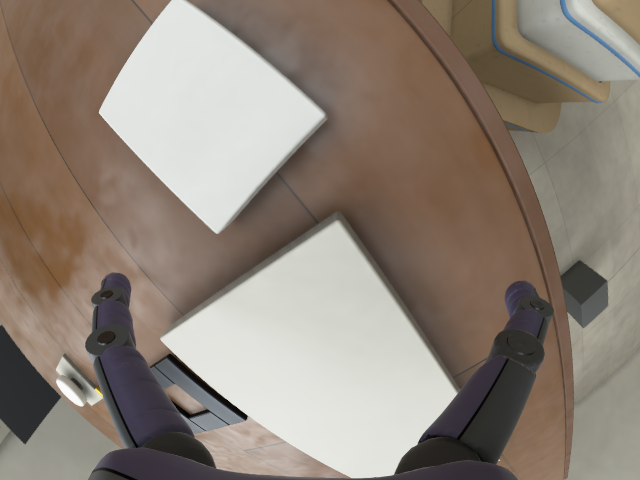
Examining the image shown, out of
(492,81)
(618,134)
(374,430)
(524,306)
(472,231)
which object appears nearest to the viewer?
(524,306)

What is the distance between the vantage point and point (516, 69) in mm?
415

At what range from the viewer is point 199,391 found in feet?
0.786

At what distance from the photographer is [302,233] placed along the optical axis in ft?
0.581

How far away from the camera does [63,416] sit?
2.997ft

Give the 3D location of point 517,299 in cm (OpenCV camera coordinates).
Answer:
(8.8, 2.7, 10.3)

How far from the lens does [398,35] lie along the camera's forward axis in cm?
12.8

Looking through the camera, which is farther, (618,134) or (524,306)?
(618,134)

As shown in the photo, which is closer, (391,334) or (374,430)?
(391,334)

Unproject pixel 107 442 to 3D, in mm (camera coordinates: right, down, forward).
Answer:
(-1296, 1235, 1050)

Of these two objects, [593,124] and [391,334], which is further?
[593,124]

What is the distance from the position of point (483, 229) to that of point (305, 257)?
0.389 ft

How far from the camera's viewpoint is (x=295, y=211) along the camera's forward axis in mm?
172

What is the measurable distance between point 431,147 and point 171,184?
153 millimetres

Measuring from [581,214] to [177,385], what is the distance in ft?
4.924

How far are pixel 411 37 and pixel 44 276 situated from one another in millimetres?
425

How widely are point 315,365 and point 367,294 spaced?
0.236 ft

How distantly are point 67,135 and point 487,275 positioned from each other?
35.5 centimetres

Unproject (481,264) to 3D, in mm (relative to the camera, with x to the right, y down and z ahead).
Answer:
(114, 17, 176)

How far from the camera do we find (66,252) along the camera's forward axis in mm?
203

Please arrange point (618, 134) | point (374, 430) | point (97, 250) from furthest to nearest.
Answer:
point (618, 134) → point (374, 430) → point (97, 250)

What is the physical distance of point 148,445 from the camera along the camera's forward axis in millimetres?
41

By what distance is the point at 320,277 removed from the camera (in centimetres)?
16.5
